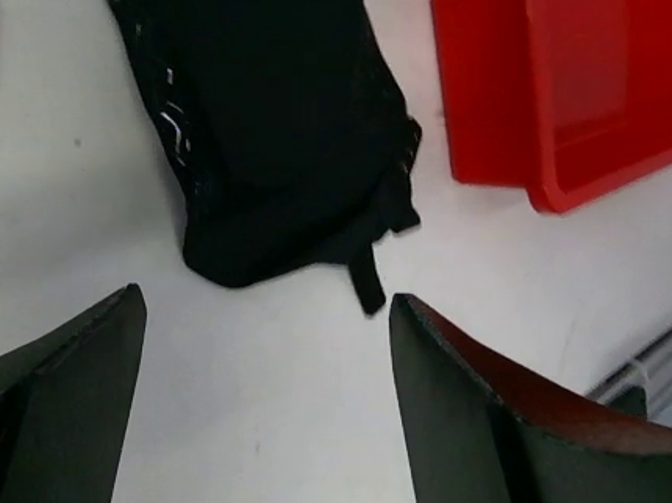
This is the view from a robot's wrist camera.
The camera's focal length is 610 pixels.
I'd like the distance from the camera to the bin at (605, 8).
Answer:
roughly 52.0 cm
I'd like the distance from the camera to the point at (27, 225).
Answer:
roughly 23.8 cm
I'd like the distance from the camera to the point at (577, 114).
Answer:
roughly 50.6 cm
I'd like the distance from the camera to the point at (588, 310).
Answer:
roughly 54.1 cm
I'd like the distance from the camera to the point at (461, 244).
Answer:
roughly 42.0 cm
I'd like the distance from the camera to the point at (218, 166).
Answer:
roughly 26.6 cm
